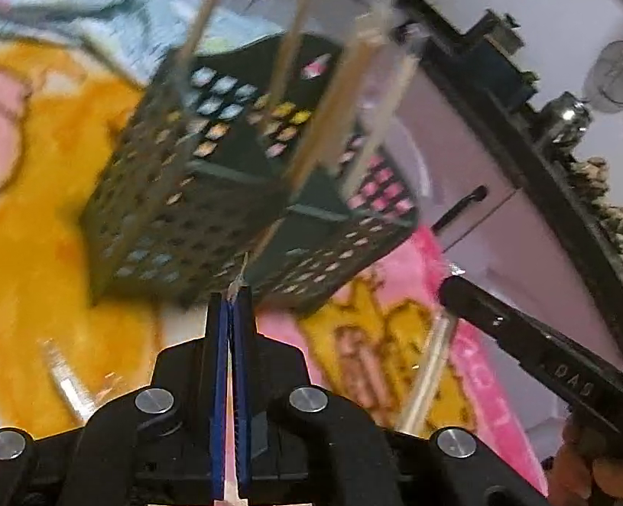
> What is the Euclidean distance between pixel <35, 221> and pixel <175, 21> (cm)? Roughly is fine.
About 31 centimetres
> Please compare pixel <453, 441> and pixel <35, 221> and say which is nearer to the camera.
Pixel <453, 441>
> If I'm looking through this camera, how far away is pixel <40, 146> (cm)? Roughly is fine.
About 26 centimetres
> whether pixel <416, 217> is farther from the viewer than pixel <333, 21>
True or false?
False
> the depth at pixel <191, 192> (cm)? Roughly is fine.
About 20 centimetres
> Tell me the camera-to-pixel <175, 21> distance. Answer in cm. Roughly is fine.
About 44 centimetres
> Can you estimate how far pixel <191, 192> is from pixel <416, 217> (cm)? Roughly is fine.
About 16 centimetres
